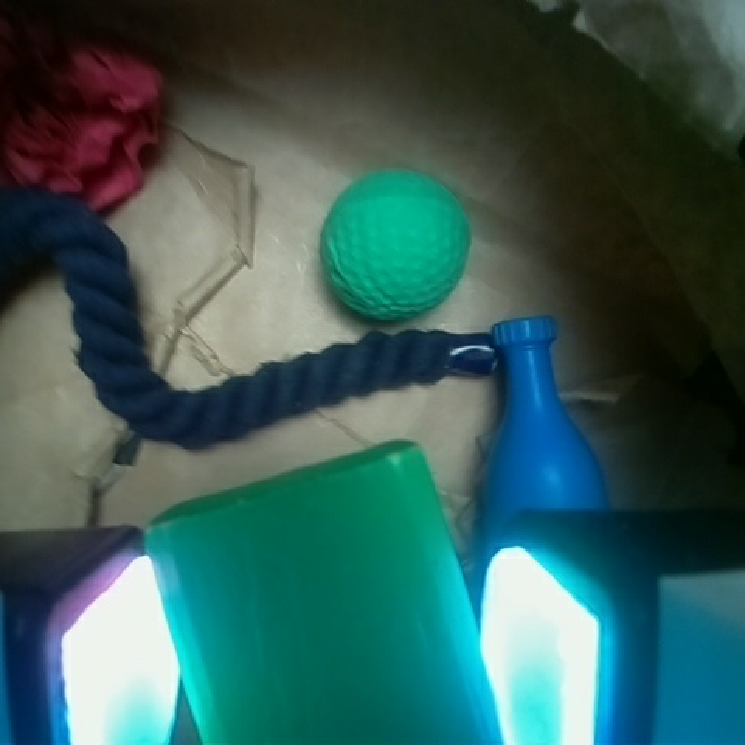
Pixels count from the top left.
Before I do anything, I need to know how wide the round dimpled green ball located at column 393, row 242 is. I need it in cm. roughly 4.0 centimeters
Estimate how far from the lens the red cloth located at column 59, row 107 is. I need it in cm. The camera is 12.9 centimeters from the red cloth located at column 59, row 107.
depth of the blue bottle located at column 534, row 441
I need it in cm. 13.7 centimeters.
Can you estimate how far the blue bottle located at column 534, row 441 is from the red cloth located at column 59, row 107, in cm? Best guess: 15.4 centimeters.
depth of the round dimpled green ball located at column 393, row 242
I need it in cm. Estimated at 13.0 centimeters.
